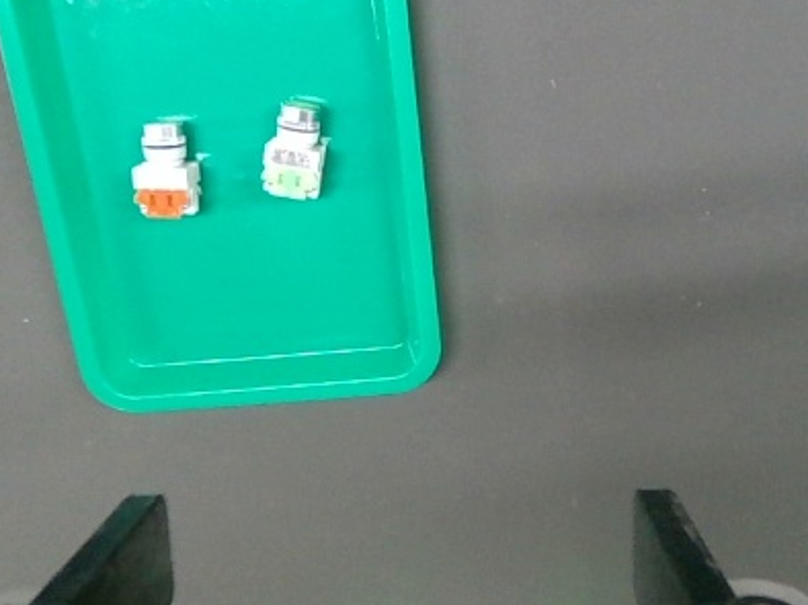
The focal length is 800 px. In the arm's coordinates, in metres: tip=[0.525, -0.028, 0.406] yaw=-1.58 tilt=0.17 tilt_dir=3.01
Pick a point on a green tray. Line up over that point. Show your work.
Green tray: at (259, 298)
Spot straight below the gripper: (452, 183)
Offset right in the picture ≈ -0.144 m
Offset up in the picture ≈ -0.083 m
Picture right, in the arm's axes = (cos(yaw), sin(yaw)) = (cos(-1.58), sin(-1.58)) = (-0.009, -1.000)
Picture up, in the arm's axes = (-sin(yaw), cos(yaw)) = (1.000, -0.009)
Move = offset right * picture right + offset up * picture up = -0.144 * (-0.009, -1.000) + (-0.083) * (1.000, -0.009) = (-0.082, 0.145) m
Goal = tip + move = (0.525, -0.028) + (-0.082, 0.145) = (0.443, 0.117) m
Distance to move = sqrt((-0.082)^2 + 0.145^2) = 0.167 m
Lined up already (within 0.02 m)? 0.167 >= 0.02, so no
